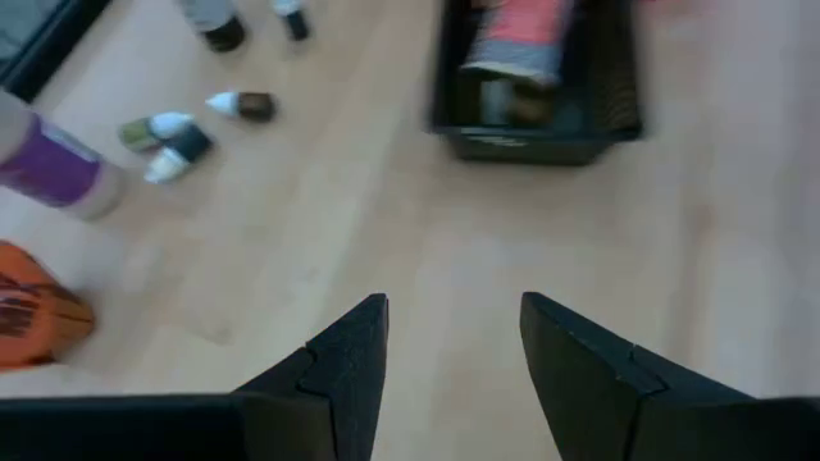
Answer right or left: which side of the bottle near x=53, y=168 is the gripper on in the image? -> Right.
Holding the white cap near x=167, y=123 in place, does the gripper have to shift left to align with it horizontally? True or false? -> True.
